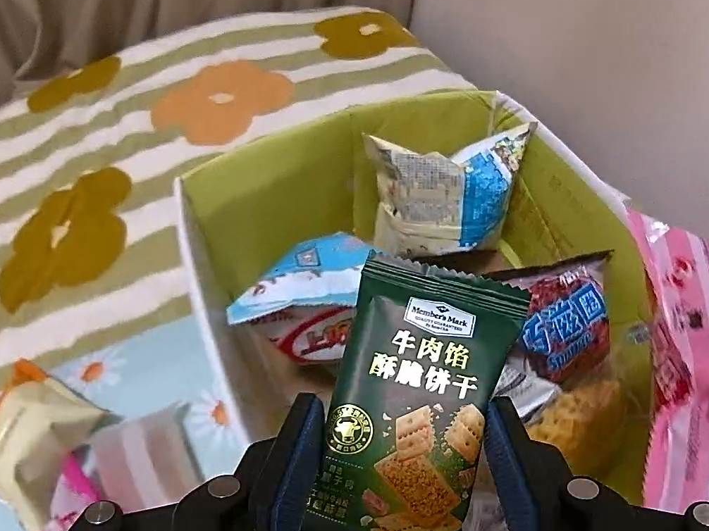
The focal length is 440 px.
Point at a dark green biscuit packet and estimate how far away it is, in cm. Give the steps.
Location: (430, 337)
Opposite edges: (330, 407), (481, 443)
Apparent size = sqrt((481 - 330)^2 + (443 - 407)^2) = 155 px
Actual size: about 4.4 cm
Distance = focal length * actual size / apparent size = 440 * 4.4 / 155 = 12.5 cm
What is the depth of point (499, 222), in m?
0.315
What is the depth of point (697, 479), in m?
0.103
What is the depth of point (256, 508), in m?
0.075
